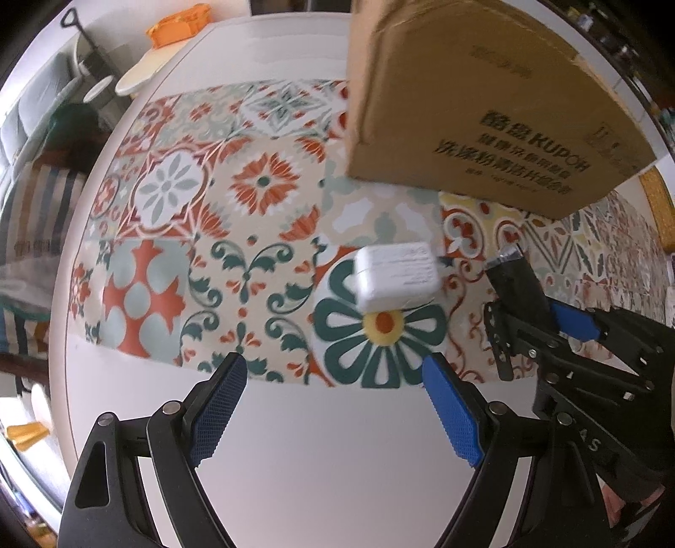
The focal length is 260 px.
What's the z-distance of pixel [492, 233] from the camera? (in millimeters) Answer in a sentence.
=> From where the picture was taken, pixel [492, 233] is about 184 millimeters away.
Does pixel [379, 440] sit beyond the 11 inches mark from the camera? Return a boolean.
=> false
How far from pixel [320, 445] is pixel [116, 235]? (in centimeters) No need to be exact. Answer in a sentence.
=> A string stretched from pixel [116, 235] to pixel [320, 445] would measure 24 centimeters.
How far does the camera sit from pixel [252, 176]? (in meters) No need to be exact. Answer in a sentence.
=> Pixel [252, 176] lies at roughly 0.18 meters from the camera.
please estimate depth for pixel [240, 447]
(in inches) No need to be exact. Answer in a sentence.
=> Measured from the camera, pixel [240, 447] is 6 inches away.
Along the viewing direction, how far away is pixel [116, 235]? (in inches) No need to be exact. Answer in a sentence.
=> From the viewpoint of this photo, pixel [116, 235] is 7 inches away.
